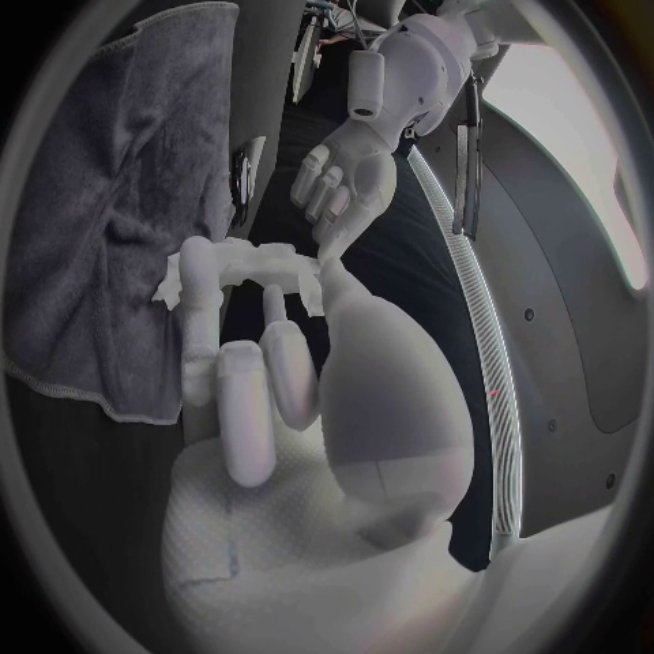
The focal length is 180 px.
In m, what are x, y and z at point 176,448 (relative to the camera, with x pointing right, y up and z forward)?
(-0.208, -0.141, 0.193)

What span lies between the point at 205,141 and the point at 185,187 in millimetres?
51

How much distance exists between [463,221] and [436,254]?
90.3cm

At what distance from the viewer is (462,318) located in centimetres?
115.1

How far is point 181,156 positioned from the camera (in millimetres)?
115

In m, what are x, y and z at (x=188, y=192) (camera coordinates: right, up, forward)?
(-0.143, 0.116, 0.147)

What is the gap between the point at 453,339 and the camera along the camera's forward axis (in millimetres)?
1063

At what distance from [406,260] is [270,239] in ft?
2.937

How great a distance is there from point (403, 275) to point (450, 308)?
17.11 inches

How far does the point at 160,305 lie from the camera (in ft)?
0.458

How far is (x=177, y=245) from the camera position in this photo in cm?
15.2

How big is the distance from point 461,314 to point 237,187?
151.0cm

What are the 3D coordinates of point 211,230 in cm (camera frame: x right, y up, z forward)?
(-15.8, 11.1, 22.5)

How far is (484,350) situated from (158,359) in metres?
1.683

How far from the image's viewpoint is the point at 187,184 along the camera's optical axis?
140 mm

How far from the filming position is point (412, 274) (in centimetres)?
113.0

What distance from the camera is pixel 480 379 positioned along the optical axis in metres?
1.033

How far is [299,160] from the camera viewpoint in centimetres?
110.7
